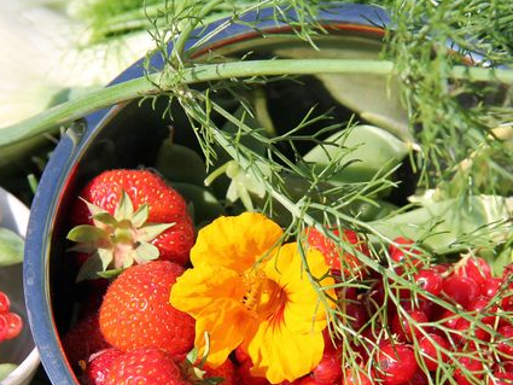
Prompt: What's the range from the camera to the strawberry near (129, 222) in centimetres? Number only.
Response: 45.2

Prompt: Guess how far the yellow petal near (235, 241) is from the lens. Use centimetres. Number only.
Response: 42.5

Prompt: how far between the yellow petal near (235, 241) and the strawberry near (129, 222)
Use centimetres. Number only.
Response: 4.3

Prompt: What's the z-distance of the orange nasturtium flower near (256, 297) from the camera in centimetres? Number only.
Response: 43.5

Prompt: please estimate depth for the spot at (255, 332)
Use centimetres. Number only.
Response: 43.8

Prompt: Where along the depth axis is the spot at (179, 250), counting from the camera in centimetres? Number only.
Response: 45.8

